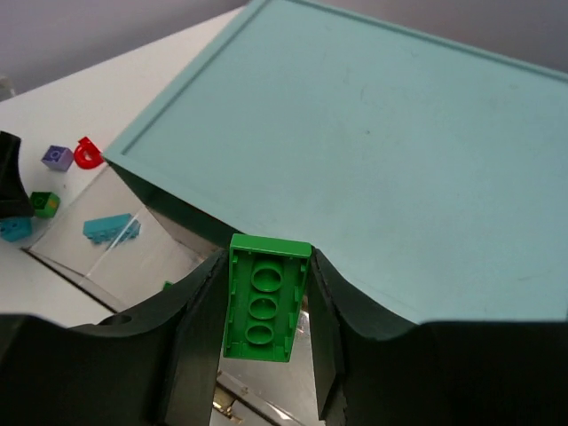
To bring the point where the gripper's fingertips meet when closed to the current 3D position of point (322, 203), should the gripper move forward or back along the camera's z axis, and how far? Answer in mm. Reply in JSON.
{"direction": "forward", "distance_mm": 79}

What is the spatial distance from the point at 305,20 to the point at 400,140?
0.154 meters

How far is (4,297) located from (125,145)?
1.179 ft

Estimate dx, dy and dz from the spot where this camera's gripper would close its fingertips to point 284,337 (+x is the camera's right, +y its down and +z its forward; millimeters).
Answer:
(6, 37, 6)

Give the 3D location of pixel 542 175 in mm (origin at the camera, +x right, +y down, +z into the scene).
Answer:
(171, -28, 227)

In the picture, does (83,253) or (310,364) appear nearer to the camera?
(310,364)

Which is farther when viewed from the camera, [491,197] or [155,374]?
[491,197]

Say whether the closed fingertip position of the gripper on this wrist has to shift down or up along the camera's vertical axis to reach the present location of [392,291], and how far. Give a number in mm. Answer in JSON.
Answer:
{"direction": "down", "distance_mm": 25}

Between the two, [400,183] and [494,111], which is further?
[494,111]

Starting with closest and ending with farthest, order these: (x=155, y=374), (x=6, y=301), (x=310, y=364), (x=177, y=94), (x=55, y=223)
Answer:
(x=155, y=374) < (x=177, y=94) < (x=310, y=364) < (x=6, y=301) < (x=55, y=223)

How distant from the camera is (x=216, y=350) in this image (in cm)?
11.2

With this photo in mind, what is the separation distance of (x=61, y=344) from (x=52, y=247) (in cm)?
54.0

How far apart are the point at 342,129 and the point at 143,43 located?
0.630 meters

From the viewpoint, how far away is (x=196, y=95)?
279mm

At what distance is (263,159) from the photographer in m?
0.247

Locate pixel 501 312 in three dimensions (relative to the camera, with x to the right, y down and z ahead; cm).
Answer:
(12.0, 5.2, 19.0)

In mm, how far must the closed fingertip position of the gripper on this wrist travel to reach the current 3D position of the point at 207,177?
113

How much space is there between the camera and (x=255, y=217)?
8.90 inches

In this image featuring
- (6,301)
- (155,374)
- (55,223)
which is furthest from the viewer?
(55,223)

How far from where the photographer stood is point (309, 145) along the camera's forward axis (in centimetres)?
25.0

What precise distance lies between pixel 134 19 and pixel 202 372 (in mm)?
758

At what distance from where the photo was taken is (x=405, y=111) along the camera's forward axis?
259mm

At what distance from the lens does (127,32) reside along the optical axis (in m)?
0.674

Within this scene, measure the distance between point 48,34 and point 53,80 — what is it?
8.8 cm

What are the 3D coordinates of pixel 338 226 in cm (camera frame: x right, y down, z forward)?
(3.4, 0.5, 22.0)

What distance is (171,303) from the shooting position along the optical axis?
8.6 centimetres

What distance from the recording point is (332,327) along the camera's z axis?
7.4cm
